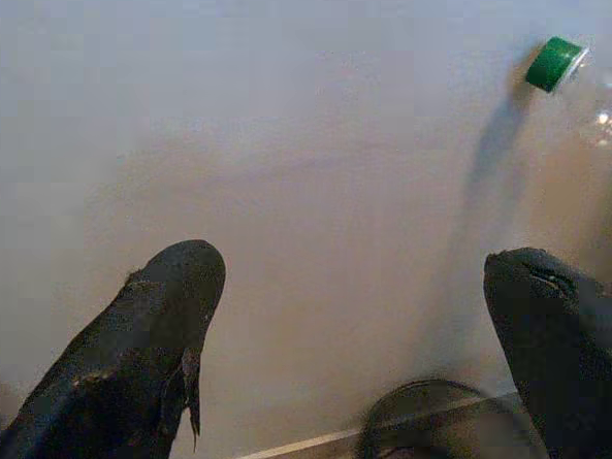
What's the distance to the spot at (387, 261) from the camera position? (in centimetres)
41.7 cm, roughly.
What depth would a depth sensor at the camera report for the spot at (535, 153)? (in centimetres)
The camera is 34.7 cm from the spot at (535, 153).
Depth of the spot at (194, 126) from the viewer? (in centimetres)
27.1 cm, roughly.
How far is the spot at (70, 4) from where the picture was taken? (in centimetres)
Depth: 21.2 cm.
